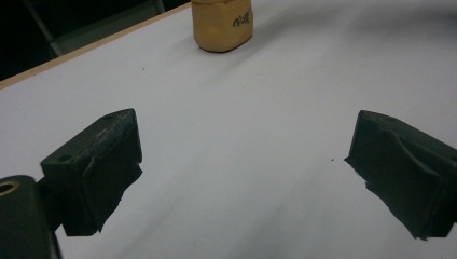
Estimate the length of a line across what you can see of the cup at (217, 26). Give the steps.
Actual span: about 7.8 cm
Edge pixels: (193, 26), (252, 26)
Span in pixels = 252 - 193 = 59 px
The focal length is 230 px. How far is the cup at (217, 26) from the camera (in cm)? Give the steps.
Distance = focal length * actual span / span in pixels = 230 * 7.8 / 59 = 30.4 cm
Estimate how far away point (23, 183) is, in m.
0.06
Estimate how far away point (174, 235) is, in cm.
14.0
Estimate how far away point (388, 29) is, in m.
0.30
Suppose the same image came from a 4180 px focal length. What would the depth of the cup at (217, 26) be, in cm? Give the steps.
Distance = focal length * actual span / span in pixels = 4180 * 7.8 / 59 = 552.6 cm
